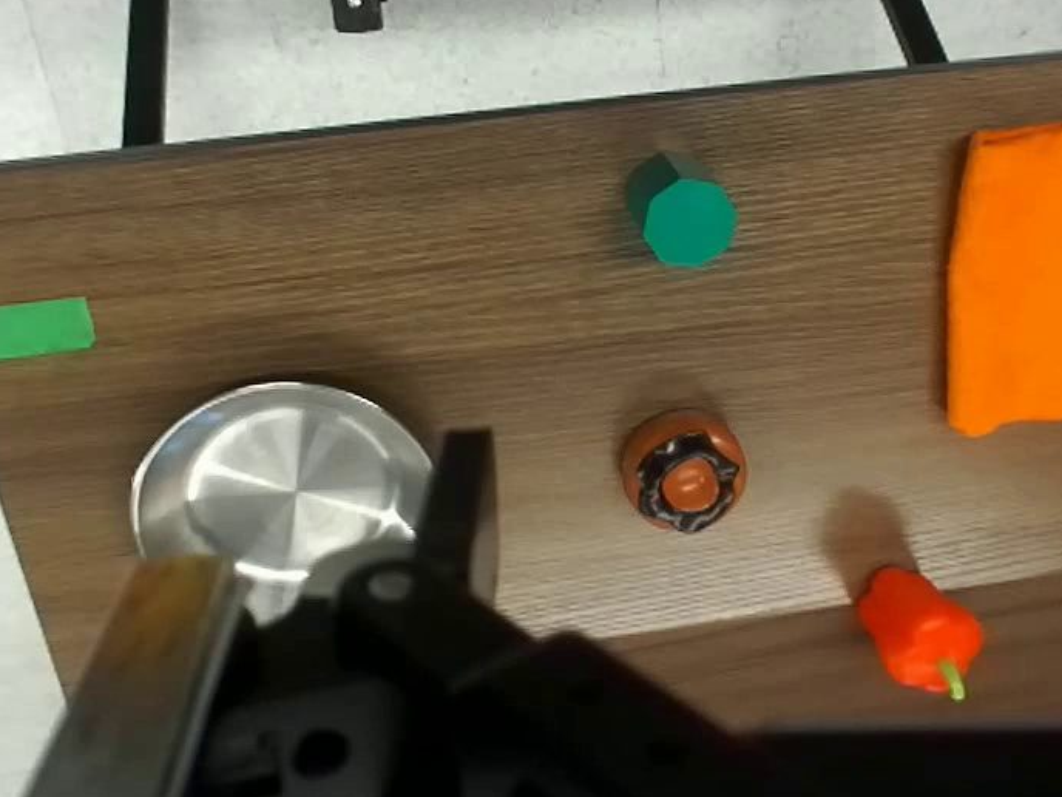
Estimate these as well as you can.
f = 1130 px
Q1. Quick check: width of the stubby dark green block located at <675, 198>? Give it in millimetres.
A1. 38 millimeters

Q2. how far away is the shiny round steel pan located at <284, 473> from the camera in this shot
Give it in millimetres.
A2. 524 millimeters

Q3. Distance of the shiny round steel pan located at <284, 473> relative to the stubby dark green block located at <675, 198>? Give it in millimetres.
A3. 221 millimeters

